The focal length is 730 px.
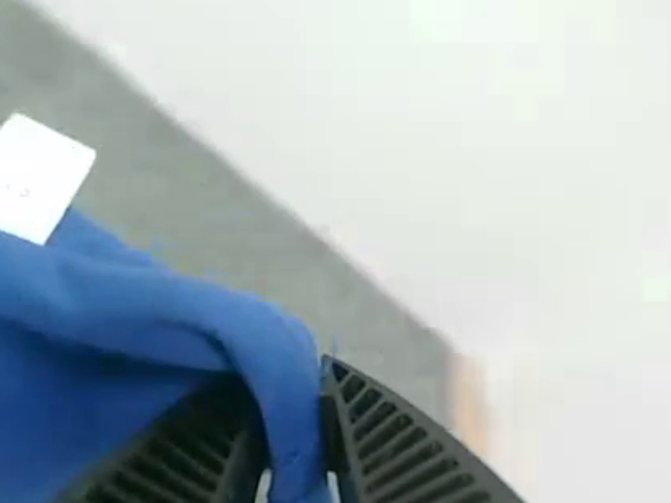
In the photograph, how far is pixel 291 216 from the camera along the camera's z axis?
582mm

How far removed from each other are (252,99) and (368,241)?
163 millimetres

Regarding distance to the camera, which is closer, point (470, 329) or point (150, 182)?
point (150, 182)

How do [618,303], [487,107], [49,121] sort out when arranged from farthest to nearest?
1. [618,303]
2. [487,107]
3. [49,121]

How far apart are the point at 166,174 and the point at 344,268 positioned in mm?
182

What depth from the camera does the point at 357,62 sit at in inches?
19.59

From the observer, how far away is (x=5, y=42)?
16.95 inches

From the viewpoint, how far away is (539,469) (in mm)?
596

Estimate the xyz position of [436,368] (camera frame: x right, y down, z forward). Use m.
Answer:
(0.091, 0.105, 0.655)

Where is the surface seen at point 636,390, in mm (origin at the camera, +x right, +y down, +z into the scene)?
(238, 110, 577)

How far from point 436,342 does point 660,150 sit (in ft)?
0.861

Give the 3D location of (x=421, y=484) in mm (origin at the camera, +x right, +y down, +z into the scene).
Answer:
(11, 30, 95)

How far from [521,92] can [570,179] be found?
0.089m

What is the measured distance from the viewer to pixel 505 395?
653mm

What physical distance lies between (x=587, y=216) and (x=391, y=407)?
499 mm

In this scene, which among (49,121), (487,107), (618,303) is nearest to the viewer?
(49,121)

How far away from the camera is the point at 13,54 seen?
43.3 cm

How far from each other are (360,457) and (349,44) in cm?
42.2

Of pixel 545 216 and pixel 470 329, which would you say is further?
pixel 470 329

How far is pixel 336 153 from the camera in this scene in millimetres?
557

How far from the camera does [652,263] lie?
23.40 inches

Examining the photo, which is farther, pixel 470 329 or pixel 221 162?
pixel 470 329

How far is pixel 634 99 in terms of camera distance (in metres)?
0.488
